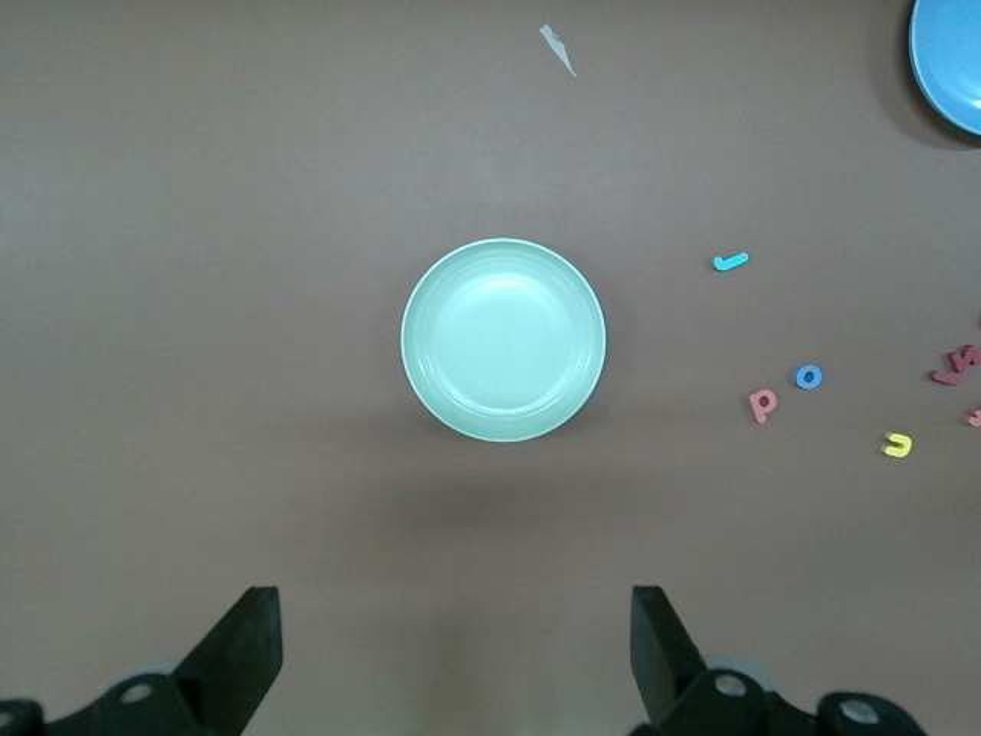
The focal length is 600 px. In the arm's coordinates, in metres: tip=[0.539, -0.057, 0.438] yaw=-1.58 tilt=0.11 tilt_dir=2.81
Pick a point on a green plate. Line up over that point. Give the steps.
Green plate: at (503, 341)
Where the gripper would land: (499, 354)
Offset right in the image ≈ 0.003 m
Offset up in the image ≈ 0.013 m
Image right, in the arm's axes = (cos(yaw), sin(yaw)) = (cos(-1.58), sin(-1.58)) = (-0.009, -1.000)
Image up, in the arm's axes = (-sin(yaw), cos(yaw)) = (1.000, -0.009)
Move = offset right × image right + offset up × image up = 0.003 × (-0.009, -1.000) + 0.013 × (1.000, -0.009) = (0.013, -0.003) m
Goal = tip + move = (0.539, -0.057) + (0.013, -0.003) = (0.552, -0.060) m
Distance to move = √(0.013² + (-0.003)²) = 0.013 m
Lined up already (within 0.02 m)? 0.013 < 0.02, so yes
